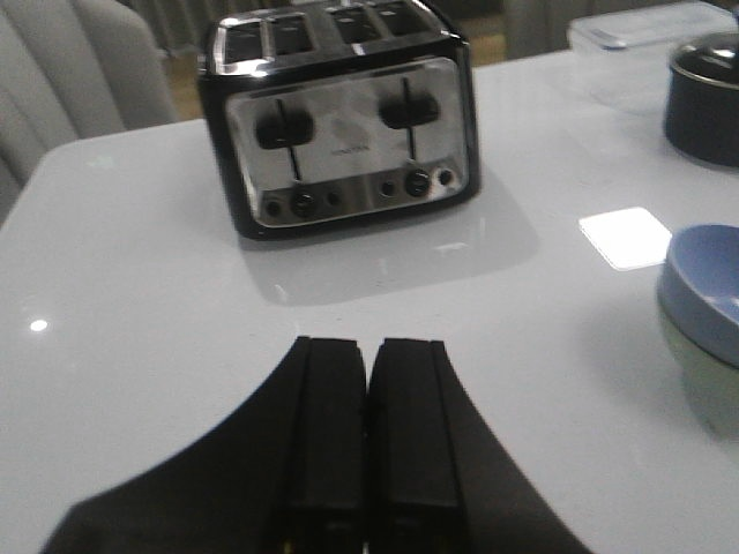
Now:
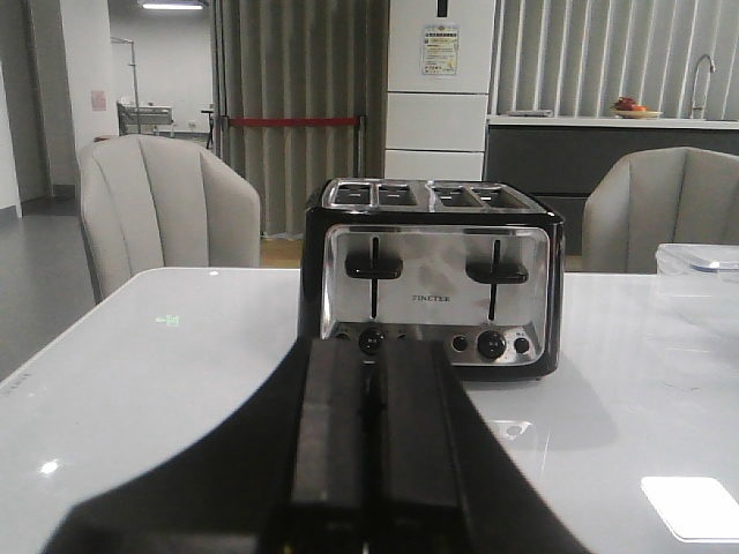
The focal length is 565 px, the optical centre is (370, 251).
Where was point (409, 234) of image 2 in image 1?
[313, 90]
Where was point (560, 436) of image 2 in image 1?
[488, 257]
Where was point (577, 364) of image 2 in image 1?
[501, 176]
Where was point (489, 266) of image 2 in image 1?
[401, 107]
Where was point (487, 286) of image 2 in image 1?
[403, 130]
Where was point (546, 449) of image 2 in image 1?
[476, 273]
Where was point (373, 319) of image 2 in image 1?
[299, 181]
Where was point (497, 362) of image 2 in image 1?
[425, 199]
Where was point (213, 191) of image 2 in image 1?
[93, 26]
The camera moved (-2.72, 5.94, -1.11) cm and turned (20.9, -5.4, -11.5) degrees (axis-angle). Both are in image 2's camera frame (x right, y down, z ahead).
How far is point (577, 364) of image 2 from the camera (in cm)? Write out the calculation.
Same point in image 1: (501, 176)
Lens distortion: small
Without the rotation = (501, 176) rotated by (-20.9, 5.4, 11.5) degrees = (555, 420)
Disparity in y = 420 - 364 = 56 px
Pixels from centre = 420 - 251 = 169 px
Depth = (focal length * move down - pixels from centre * move ahead) / disparity = (565 * 5.94 - 169 * (-1.11)) / 56 = (3356.1 - (-187.59)) / 56 = 3543.69 / 56 = 63.3 cm
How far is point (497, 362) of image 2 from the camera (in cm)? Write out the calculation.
Same point in image 1: (425, 199)
Lens distortion: small
Without the rotation = (425, 199) rotated by (-20.9, 5.4, 11.5) degrees = (471, 427)
Disparity in y = 427 - 362 = 65 px
Pixels from centre = 427 - 251 = 176 px
Depth = (focal length * move down - pixels from centre * move ahead) / disparity = (565 * 5.94 - 176 * (-1.11)) / 65 = (3356.1 - (-195.36)) / 65 = 3551.46 / 65 = 54.6 cm
